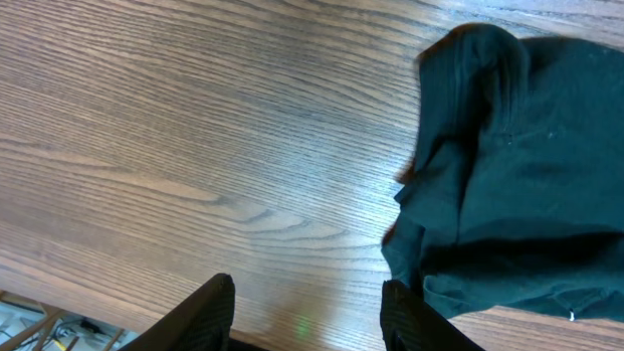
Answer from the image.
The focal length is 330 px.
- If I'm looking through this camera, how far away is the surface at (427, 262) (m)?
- 0.222 m
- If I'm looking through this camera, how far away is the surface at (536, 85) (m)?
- 0.167 m
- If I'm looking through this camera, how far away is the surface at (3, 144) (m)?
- 0.282 m
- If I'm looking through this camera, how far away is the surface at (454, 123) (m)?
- 0.187 m
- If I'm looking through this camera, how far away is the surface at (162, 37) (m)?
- 0.200 m
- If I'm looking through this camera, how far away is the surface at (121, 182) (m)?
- 0.276 m
